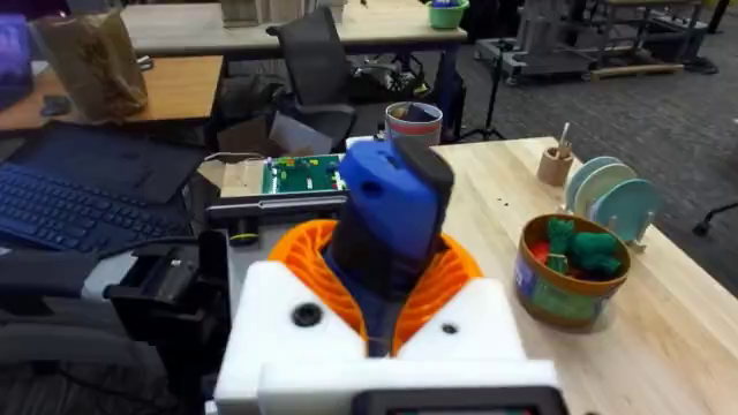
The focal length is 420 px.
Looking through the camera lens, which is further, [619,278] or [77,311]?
[619,278]

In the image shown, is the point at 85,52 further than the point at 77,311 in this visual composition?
Yes

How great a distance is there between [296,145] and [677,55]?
15.382 ft

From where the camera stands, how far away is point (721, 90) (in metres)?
3.77

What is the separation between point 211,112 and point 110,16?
371mm

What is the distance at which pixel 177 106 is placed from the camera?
4.644 feet

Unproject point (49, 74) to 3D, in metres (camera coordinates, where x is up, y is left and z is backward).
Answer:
(0.503, 1.283, -1.662)

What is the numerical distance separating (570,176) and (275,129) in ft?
2.54

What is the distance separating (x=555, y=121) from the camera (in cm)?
320.6

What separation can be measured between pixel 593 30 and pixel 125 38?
4.06 meters

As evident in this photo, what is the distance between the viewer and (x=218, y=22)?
2.43 meters

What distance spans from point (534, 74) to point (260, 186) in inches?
141.83

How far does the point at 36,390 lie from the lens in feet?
4.89

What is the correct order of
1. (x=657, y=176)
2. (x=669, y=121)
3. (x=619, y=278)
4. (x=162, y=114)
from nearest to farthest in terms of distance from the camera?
(x=619, y=278)
(x=162, y=114)
(x=657, y=176)
(x=669, y=121)

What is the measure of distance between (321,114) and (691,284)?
1241 millimetres

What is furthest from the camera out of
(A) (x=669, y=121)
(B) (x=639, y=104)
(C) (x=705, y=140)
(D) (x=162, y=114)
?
(B) (x=639, y=104)

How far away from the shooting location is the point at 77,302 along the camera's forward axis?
1.173 ft

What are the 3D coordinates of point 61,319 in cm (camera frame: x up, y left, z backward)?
(-10.6, 27.8, -37.5)

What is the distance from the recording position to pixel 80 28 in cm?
115.3

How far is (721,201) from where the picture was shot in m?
2.36

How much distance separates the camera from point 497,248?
0.70 metres

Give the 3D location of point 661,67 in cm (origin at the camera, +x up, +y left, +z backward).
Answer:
(129.9, -278.0, -407.4)

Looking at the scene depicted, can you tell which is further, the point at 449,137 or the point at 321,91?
the point at 449,137
